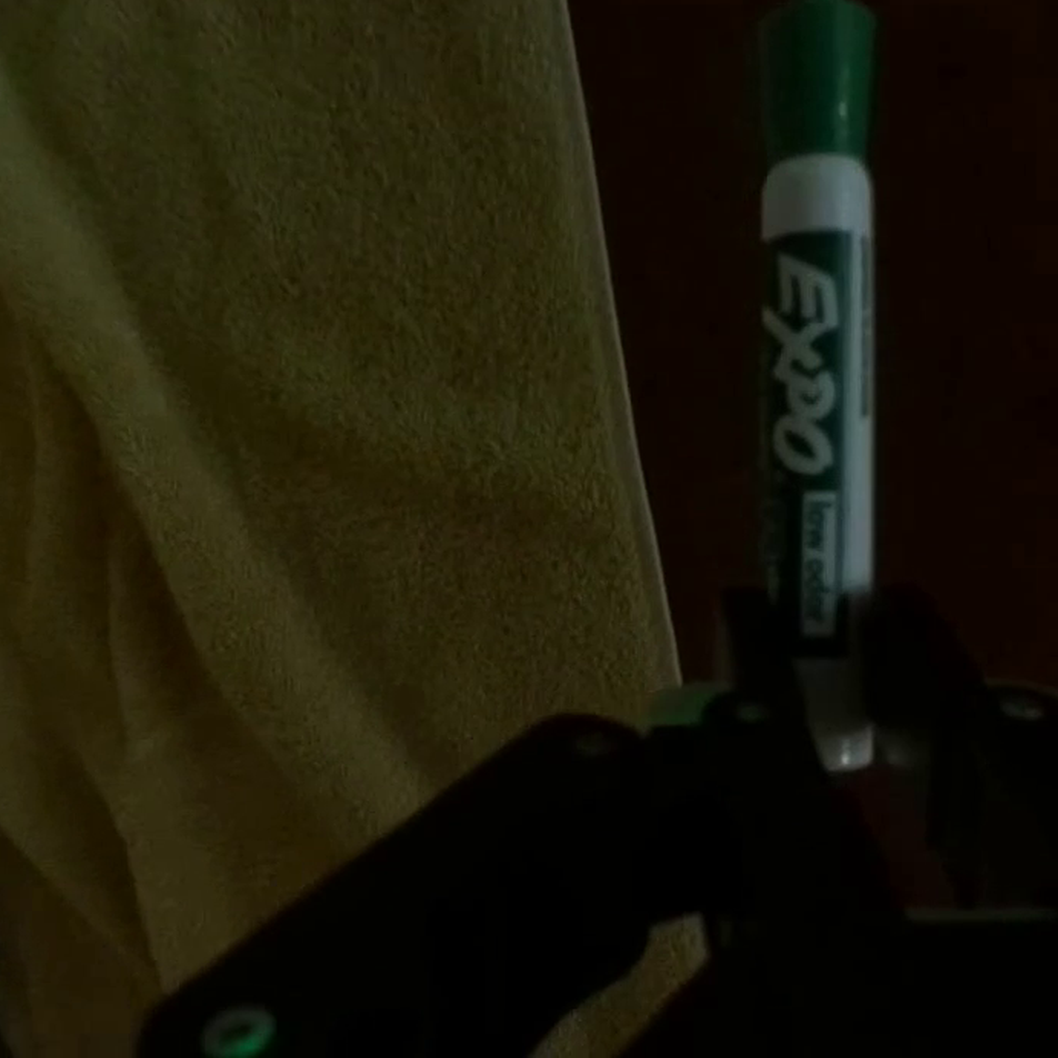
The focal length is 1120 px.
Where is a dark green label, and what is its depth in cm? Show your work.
Location: (807, 259)
Edge pixels: (804, 652), (812, 233)
Size in pixels = √((812 - 804)² + (652 - 233)²) = 419 px
Actual size ≈ 6.0 cm
Depth = focal length × actual size / size in pixels = 1120 × 6.0 / 419 = 16.0 cm
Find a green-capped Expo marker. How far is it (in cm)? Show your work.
Location: (813, 34)
Edge pixels: (763, 374), (872, 375)
Size in pixels = √((872 - 763)² + (375 - 374)²) = 109 px
Actual size ≈ 1.5 cm
Depth = focal length × actual size / size in pixels = 1120 × 1.5 / 109 = 15.4 cm
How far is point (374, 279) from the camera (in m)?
0.36
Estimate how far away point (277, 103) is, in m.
0.37
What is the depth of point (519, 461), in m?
0.35
